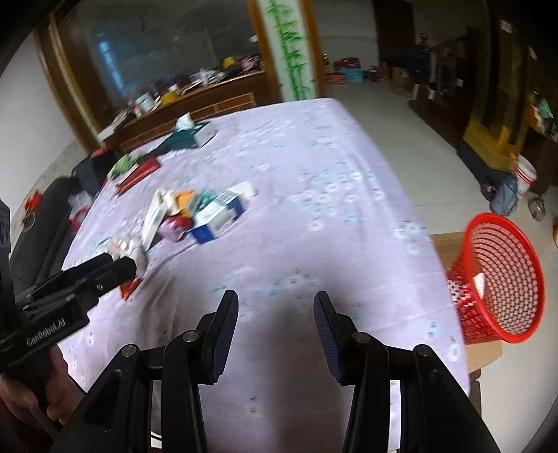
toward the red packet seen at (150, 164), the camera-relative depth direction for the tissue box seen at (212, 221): farther
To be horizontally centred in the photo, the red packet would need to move right.
